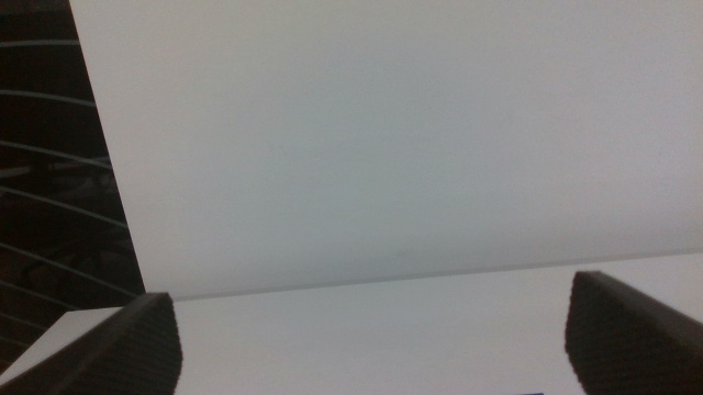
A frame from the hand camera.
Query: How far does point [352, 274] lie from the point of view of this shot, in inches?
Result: Roughly 26.3 in
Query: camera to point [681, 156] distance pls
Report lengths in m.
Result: Roughly 0.634 m
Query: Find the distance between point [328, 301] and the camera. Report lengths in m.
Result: Roughly 0.591 m
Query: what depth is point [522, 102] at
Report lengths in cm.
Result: Roughly 60.3 cm
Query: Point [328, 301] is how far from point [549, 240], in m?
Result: Roughly 0.306 m
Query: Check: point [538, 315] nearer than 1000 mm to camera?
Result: Yes
